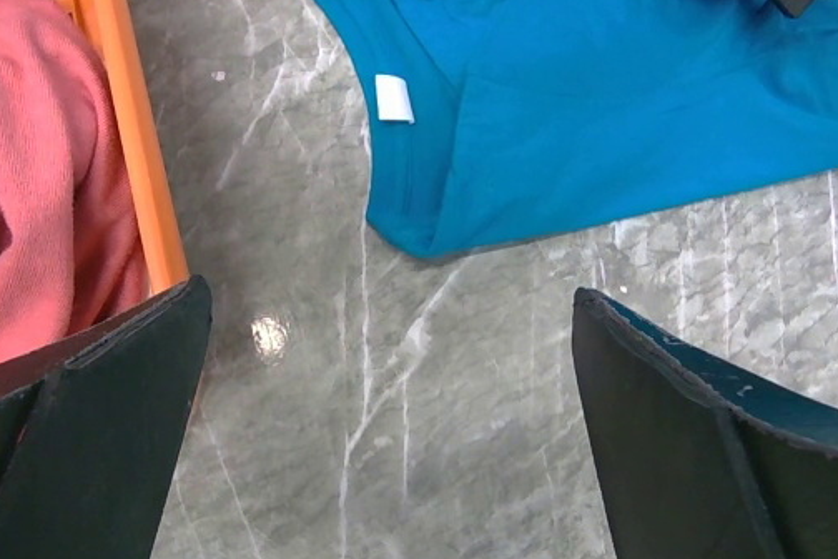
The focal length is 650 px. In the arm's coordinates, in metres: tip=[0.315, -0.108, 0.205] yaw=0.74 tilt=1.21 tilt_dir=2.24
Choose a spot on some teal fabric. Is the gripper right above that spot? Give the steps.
Teal fabric: pixel (601, 77)
Going straight down, the gripper lands at: (339, 374)
Gap right in the picture ~ 0.146 m
Gap up in the picture ~ 0.175 m
Picture right, in the arm's axes = (cos(yaw), sin(yaw)) = (cos(0.74), sin(0.74)) = (0.738, 0.674)
Picture up, in the arm's axes = (-sin(yaw), cos(yaw)) = (-0.674, 0.738)
Move = gap right * picture right + gap up * picture up = 0.146 * (0.738, 0.674) + 0.175 * (-0.674, 0.738) = (-0.010, 0.228) m
Target = tip + move = (0.315, -0.108) + (-0.010, 0.228) = (0.305, 0.120) m
Distance to move = sqrt((-0.010)**2 + 0.228**2) = 0.228 m
Lined up (within 0.02 m)? 0.228 >= 0.02, so no
